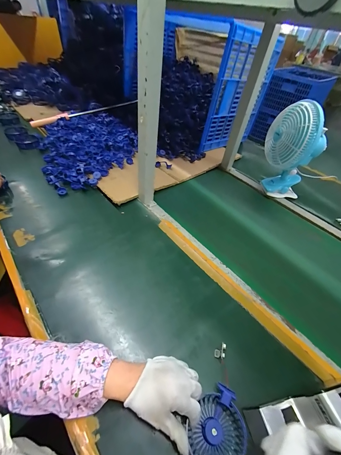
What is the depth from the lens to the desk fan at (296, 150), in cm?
72.3
